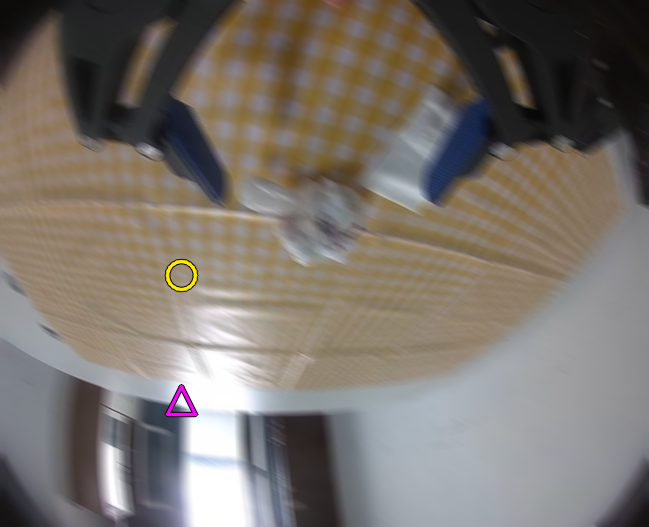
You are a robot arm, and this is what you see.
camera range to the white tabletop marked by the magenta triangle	0.672 m.
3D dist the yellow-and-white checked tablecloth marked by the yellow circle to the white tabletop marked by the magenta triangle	0.710 m.
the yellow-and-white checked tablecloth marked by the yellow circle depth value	0.240 m.
